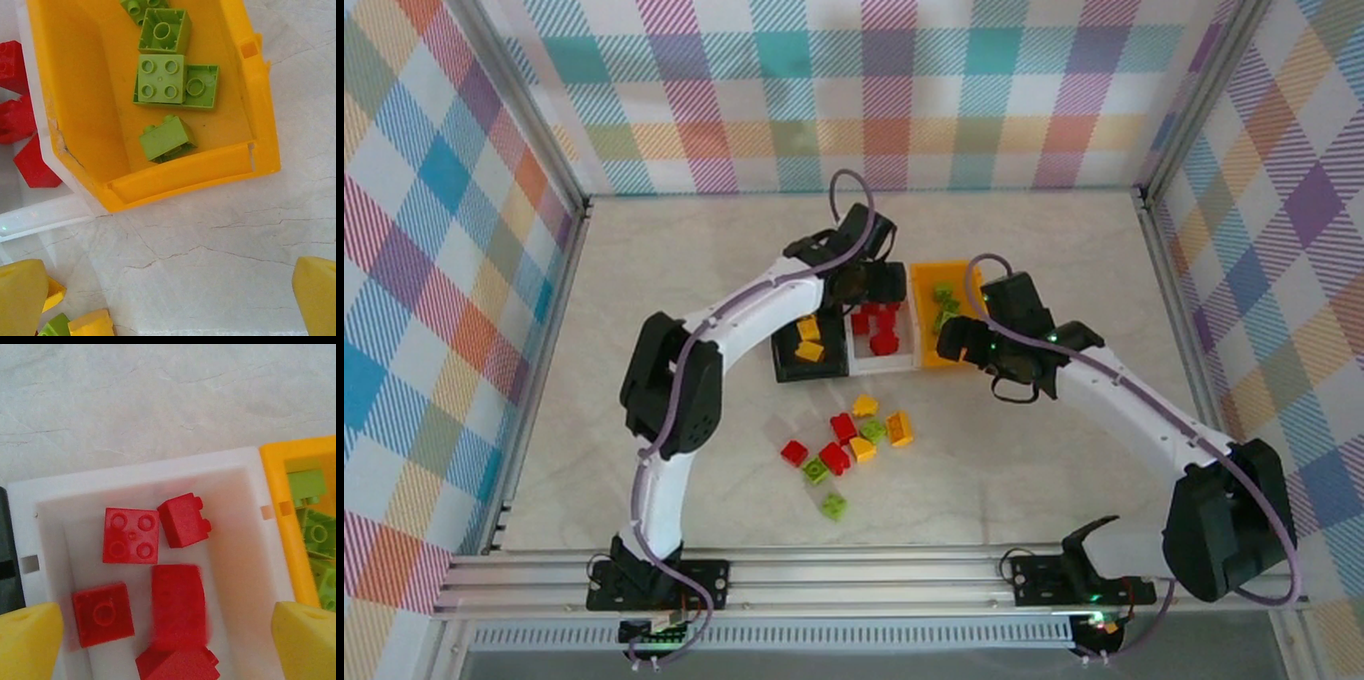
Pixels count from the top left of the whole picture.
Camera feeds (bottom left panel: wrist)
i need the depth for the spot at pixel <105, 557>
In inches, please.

6.0 in.

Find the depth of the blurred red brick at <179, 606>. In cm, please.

15.6 cm.

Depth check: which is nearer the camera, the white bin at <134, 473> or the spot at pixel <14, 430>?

The white bin at <134, 473>.

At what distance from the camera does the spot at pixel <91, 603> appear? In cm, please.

16.3 cm.

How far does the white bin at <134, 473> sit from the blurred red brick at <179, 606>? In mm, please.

81 mm.

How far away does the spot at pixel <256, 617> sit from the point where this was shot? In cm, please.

15.4 cm.

